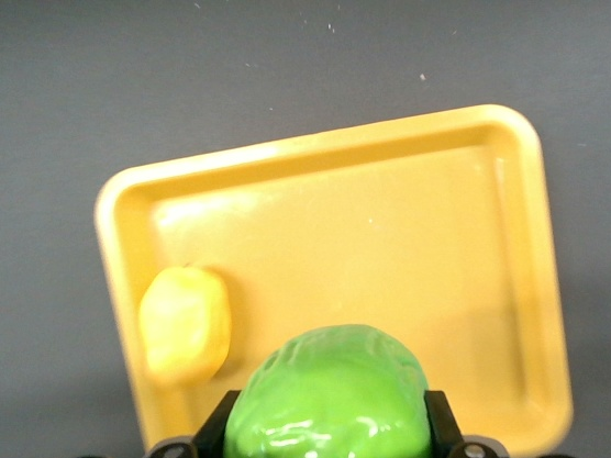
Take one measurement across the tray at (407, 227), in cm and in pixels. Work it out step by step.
Actual size ≈ 32.4 cm
Edges: (120, 331), (555, 274)
Size in pixels = √((555 − 120)² + (331 − 274)²) = 439 px
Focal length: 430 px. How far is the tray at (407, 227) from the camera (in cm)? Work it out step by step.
Distance = focal length × actual size ÷ size in pixels = 430 × 32.4 ÷ 439 = 31.7 cm
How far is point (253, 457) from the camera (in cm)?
10.6
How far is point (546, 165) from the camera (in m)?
0.331
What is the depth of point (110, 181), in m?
0.312
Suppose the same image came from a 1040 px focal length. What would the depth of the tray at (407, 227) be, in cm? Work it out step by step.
Distance = focal length × actual size ÷ size in pixels = 1040 × 32.4 ÷ 439 = 76.8 cm
